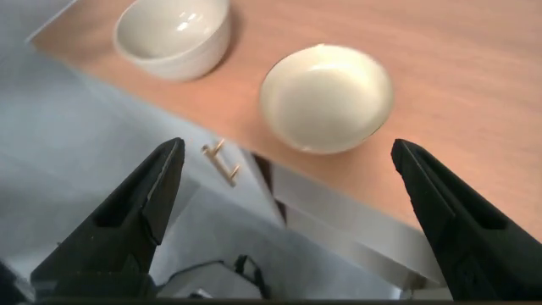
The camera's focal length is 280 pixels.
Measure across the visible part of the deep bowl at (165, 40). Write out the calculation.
Real span ≈ 13.5 cm
Edge pixels: (114, 40), (229, 40)
Span in pixels = 229 - 114 = 115 px
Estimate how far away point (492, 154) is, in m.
0.247
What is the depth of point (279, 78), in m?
0.319
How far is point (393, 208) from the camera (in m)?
0.235
